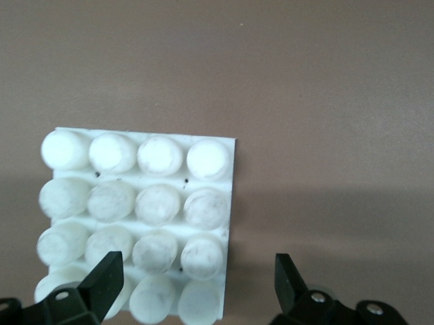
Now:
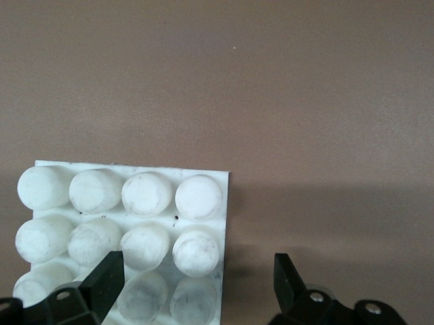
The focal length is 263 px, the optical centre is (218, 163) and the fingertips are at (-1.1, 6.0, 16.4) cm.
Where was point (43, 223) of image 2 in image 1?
[65, 182]
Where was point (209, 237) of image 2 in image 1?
[218, 195]
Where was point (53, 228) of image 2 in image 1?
[73, 187]
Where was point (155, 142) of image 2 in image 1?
[167, 112]
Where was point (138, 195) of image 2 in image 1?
[153, 155]
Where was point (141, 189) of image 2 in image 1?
[156, 149]
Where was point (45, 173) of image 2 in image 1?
[67, 136]
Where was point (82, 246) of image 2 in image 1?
[101, 202]
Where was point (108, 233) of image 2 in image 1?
[124, 192]
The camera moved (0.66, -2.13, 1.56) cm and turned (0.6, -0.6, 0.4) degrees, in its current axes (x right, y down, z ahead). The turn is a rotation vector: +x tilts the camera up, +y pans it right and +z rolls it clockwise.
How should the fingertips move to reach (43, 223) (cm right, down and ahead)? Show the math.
Match in image 1: (65, 182)
Lens distortion: small
Corrected for the turn = (65, 182) rotated by (-0.6, 0.6, -0.4) degrees = (69, 186)
Disparity in y = 186 - 223 = -37 px
Pixels from centre = 186 - 163 = 23 px
Depth = (focal length * move down - pixels from centre * move ahead) / disparity = (263 * (-2.13) - 23 * 1.56) / (-37) = (-560.19 - 35.88) / (-37) = -596.07 / (-37) = 16.1 cm
Right of the camera = (x - centre x) * depth / focal length = (43 - 218) * 16.1 / 263 = -10.7 cm
Down from the camera = (y - centre y) * depth / focal length = (223 - 163) * 16.1 / 263 = 3.7 cm
From the fingertips = (right, down, depth) - fingertips = (-10.7, 3.7, 16.1) - (-1.1, 6.0, 16.4) = (-9.6, -2.3, -0.3) cm
Between the fingers? no
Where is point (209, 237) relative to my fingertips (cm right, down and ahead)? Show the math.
Match in image 1: (218, 195)
Lens distortion: small
Corrected for the turn = (218, 195) rotated by (-0.6, 0.6, -0.4) degrees = (221, 198)
Disparity in y = 198 - 237 = -39 px
Pixels from centre = 198 - 163 = 35 px
Depth = (focal length * move down - pixels from centre * move ahead) / disparity = (263 * (-2.13) - 35 * 1.56) / (-39) = (-560.19 - 54.6) / (-39) = -614.79 / (-39) = 15.8 cm
Right of the camera = (x - centre x) * depth / focal length = (209 - 218) * 15.8 / 263 = -0.5 cm
Down from the camera = (y - centre y) * depth / focal length = (237 - 163) * 15.8 / 263 = 4.4 cm
From the fingertips = (right, down, depth) - fingertips = (-0.5, 4.4, 15.8) - (-1.1, 6.0, 16.4) = (0.6, -1.6, -0.6) cm
Between the fingers? maybe
